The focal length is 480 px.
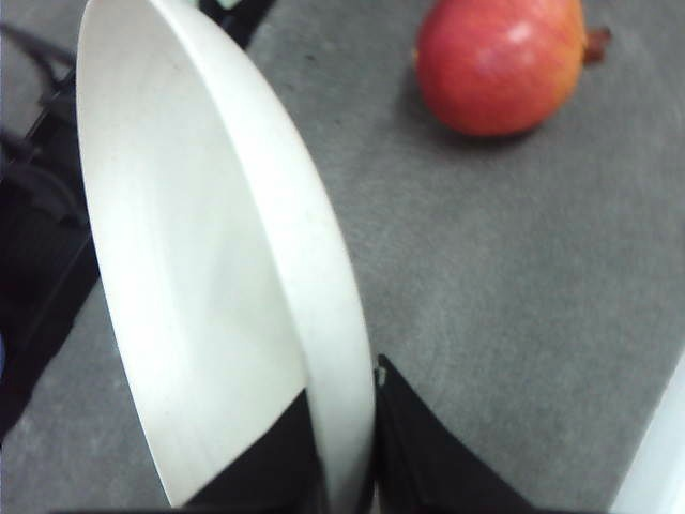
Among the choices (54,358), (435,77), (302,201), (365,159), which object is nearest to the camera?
(302,201)

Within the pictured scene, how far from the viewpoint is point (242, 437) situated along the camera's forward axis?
0.18 metres

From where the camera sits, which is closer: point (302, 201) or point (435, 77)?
point (302, 201)

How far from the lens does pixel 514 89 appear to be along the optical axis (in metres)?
0.22

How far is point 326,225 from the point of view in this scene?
0.08 metres

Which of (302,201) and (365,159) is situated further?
(365,159)

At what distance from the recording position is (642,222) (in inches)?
9.30

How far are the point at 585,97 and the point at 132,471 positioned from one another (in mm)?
324

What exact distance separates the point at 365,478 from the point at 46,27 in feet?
1.61

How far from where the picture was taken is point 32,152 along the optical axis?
11.38 inches

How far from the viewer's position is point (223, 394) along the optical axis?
0.645ft

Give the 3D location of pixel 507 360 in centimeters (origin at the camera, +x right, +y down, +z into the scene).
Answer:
(7.3, 5.0, 23.4)

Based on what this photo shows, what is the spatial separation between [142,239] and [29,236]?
160 mm

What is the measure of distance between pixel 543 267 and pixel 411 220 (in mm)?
73

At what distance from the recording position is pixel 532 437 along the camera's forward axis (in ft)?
0.73

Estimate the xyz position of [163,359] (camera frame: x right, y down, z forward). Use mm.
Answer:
(-89, 48, 226)

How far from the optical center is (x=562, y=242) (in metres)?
0.24

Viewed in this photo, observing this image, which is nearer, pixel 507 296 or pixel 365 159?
pixel 507 296

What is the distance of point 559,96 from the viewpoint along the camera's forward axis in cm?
22.6

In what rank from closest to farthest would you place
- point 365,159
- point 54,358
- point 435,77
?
point 435,77 → point 365,159 → point 54,358

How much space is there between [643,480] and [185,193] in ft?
0.73

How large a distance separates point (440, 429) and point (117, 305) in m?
0.20

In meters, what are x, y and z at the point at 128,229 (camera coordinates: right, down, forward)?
(-0.104, -0.012, 0.224)
